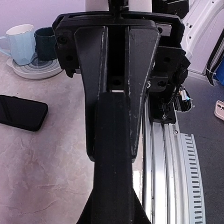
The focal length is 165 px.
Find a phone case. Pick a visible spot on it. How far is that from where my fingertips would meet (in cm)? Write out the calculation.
Where the fingertips would meet: pixel (112, 193), depth: about 9.4 cm
Phone case: pixel (112, 186), depth: about 4.4 cm
Forward = object depth - fingertip depth = 4.4 - 9.4 = -5.0 cm
Right of the fingertips: about -0.1 cm
Down from the fingertips: about -2.9 cm
Total distance = sqrt(forward^2 + right^2 + down^2) = sqrt((-5.0)^2 + (-0.1)^2 + (-2.9)^2) = 5.8 cm
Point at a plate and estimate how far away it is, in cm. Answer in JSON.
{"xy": [35, 70], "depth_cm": 43.2}
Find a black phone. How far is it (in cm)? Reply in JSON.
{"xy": [16, 112], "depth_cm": 33.0}
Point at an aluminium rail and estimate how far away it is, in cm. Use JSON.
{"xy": [165, 154], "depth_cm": 32.9}
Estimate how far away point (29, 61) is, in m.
0.442
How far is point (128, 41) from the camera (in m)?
0.088
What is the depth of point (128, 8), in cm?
10.6
